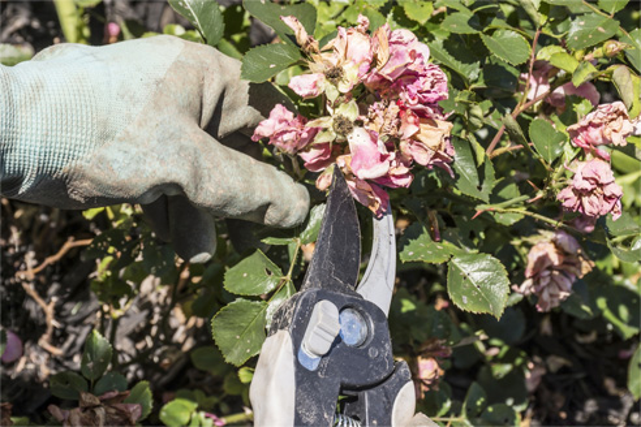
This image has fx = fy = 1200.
Operator: Is the faded rose bloom near column 338, row 64 nearer the camera than the surface at column 404, row 327 is?
Robot: yes
Operator: Tell me the distance between the camera and the thorny stem near column 530, row 68. Tell me briefly.
Robot: Approximately 53.8 cm.
Operator: Is the glove finger near column 237, row 184 at less than 120 cm from the camera?
Robot: yes
